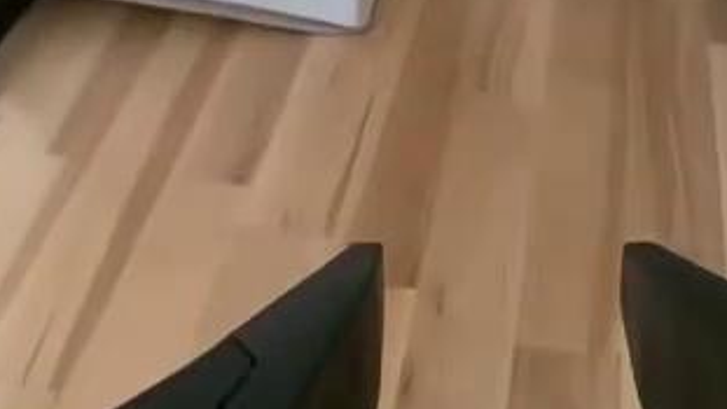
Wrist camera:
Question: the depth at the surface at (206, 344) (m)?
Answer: 0.331 m

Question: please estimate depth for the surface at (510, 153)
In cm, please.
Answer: 37.3 cm

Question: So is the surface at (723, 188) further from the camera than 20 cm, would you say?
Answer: yes

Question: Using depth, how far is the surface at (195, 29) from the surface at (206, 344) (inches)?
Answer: 8.2 in

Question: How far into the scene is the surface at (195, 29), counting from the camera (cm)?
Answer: 45.5 cm

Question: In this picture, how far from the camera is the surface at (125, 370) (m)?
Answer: 0.329 m

